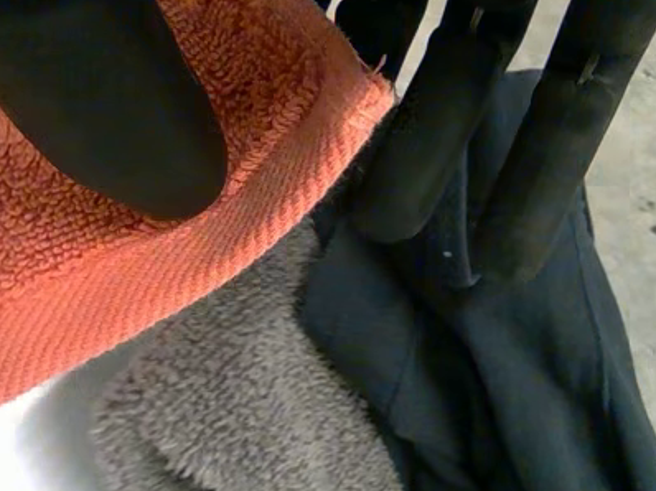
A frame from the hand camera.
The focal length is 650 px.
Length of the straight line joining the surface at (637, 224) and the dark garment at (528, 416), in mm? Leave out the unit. 474
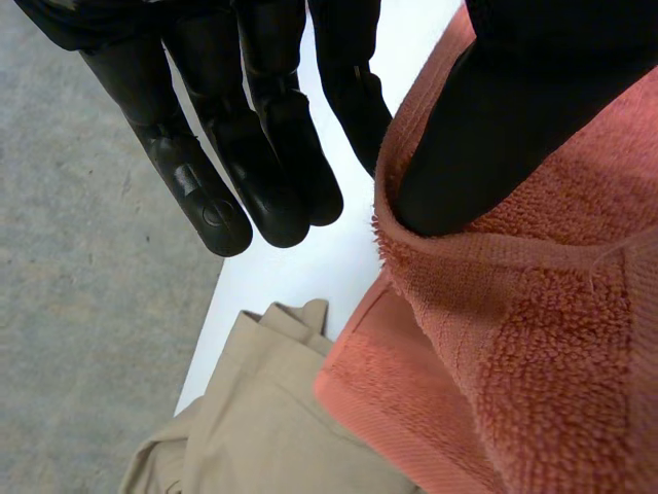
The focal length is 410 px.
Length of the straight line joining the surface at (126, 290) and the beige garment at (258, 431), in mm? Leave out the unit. 285
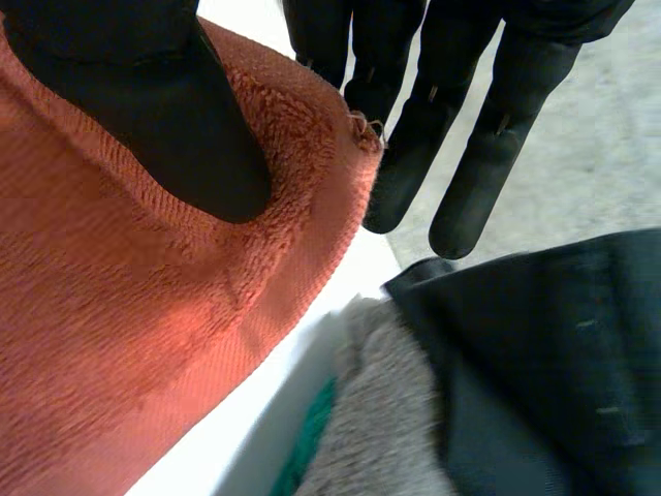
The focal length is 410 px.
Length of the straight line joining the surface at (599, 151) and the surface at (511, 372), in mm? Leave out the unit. 428
